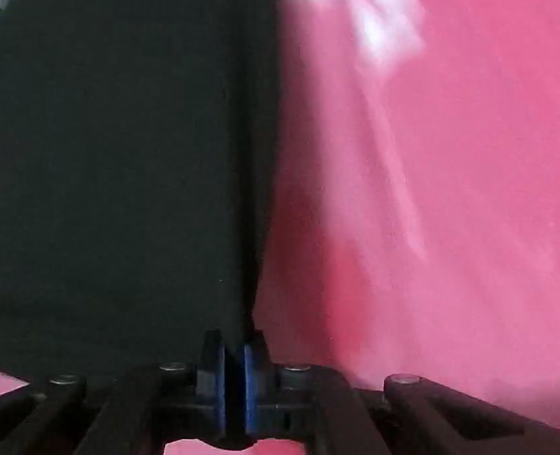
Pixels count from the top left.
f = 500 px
Which is closer to where the photo was taken from, the surface at (429, 10) or the surface at (551, 258)? Reply in plain English.
=> The surface at (551, 258) sits closer.
Between the surface at (397, 235) and the surface at (325, 323), how far is it? Reply in plain English.
=> 4.5 centimetres or so.
Which is the far one, the surface at (272, 428) or the surface at (353, 153)? Reply in plain English.
=> The surface at (353, 153) is more distant.
Does the surface at (325, 323) fall at a range of less than 30 centimetres from the camera?
=> yes
Let me know the depth of the surface at (397, 235). Reply in plain English.
=> Its depth is about 18.8 centimetres.
distance from the surface at (551, 258) to the surface at (272, 428)? Reply in plain English.
=> Estimated: 12.4 centimetres.
how far away is the surface at (423, 59) from the camera in this shot
Reply in plain English.
=> Maybe 19.2 centimetres.
